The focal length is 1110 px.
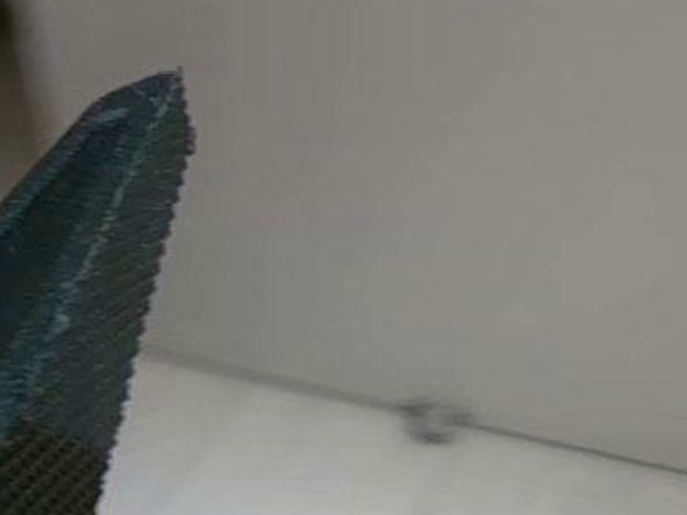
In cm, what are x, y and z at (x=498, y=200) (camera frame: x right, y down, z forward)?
(10.6, -3.9, 73.7)

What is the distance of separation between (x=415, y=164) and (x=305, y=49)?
0.111 m

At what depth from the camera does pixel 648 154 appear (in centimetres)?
66.4

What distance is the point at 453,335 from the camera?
0.876 metres

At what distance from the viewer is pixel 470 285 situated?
819 millimetres

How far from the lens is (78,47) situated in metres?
0.727

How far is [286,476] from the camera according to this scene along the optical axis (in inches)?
37.85

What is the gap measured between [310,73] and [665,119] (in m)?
0.219

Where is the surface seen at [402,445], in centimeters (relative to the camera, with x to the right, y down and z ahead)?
(5.5, 16.1, 97.4)

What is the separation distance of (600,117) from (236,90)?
0.764 feet

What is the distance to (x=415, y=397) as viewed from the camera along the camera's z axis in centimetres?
96.5

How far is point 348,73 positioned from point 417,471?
411 millimetres

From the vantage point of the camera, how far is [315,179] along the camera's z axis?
767mm

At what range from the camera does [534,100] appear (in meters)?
0.656

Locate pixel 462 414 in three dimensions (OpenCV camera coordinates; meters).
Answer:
(0.107, 0.134, 0.966)

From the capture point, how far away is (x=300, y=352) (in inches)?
37.41

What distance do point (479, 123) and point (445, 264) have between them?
15.2cm
